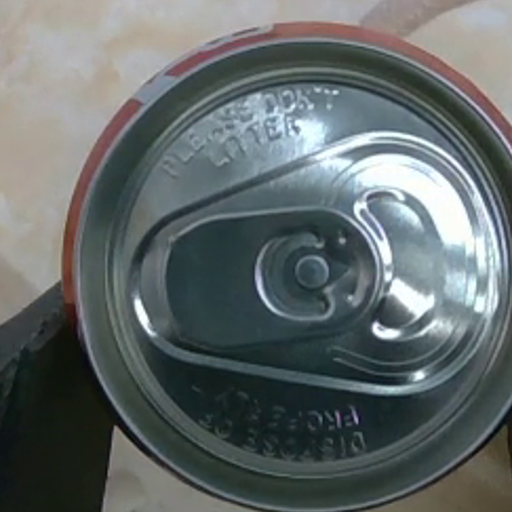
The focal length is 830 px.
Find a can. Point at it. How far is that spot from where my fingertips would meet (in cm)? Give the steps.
Where the fingertips would meet: pixel (315, 280), depth ≈ 14.9 cm
Can: pixel (310, 256), depth ≈ 10.1 cm
Ahead = object depth - fingertip depth = 10.1 - 14.9 = -4.8 cm
Right of the fingertips ≈ -0.1 cm
Down from the fingertips ≈ -0.9 cm
Straight-line distance = sqrt(ahead^2 + right^2 + down^2) = sqrt((-4.8)^2 + (-0.1)^2 + (-0.9)^2) = 4.9 cm
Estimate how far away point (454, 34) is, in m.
0.430
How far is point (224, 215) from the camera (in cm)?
10.3
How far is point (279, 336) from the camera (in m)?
0.100
